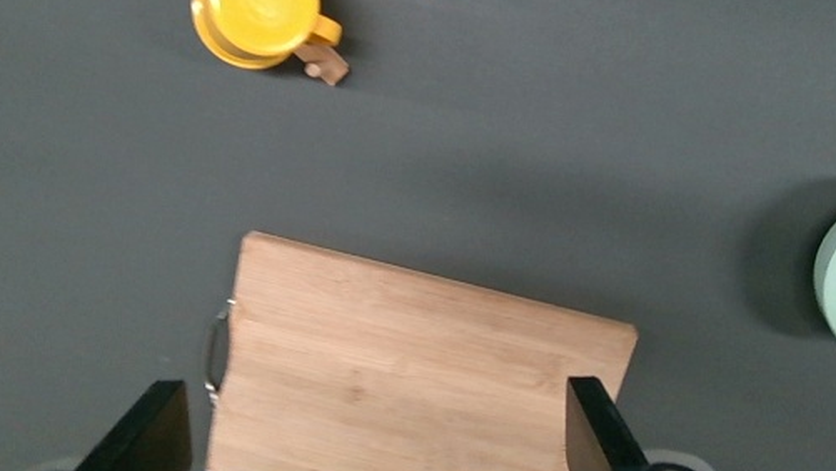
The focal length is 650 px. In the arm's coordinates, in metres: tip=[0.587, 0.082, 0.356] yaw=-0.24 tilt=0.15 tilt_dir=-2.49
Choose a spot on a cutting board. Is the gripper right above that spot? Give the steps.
Cutting board: pixel (416, 395)
Spot straight below the gripper: (450, 159)
Gap right in the image ≈ -0.033 m
Gap up in the image ≈ -0.204 m
Image right, in the arm's axes = (cos(yaw), sin(yaw)) = (cos(-0.24), sin(-0.24)) = (0.971, -0.238)
Image up, in the arm's axes = (-sin(yaw), cos(yaw)) = (0.238, 0.971)
Move = gap right · image right + gap up · image up = -0.033 · (0.971, -0.238) + (-0.204) · (0.238, 0.971) = (-0.081, -0.190) m
Target = tip + move = (0.587, 0.082) + (-0.081, -0.190) = (0.506, -0.108) m
Length of the move = √((-0.081)² + (-0.190)²) = 0.207 m
Lined up (within 0.02 m)? 0.207 ≥ 0.02, so no
